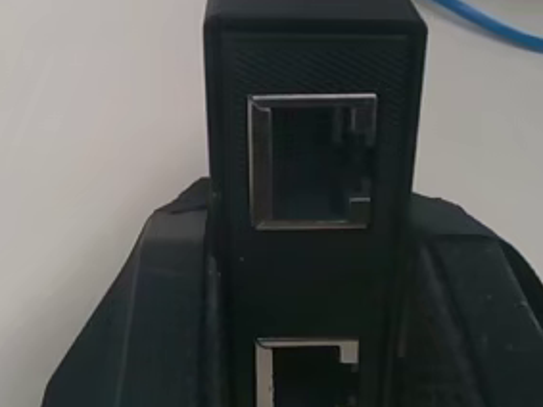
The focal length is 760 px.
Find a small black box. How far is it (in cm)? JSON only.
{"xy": [315, 31], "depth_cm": 7.1}
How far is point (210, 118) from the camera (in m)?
0.08
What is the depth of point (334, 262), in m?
0.08
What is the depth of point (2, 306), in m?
0.18
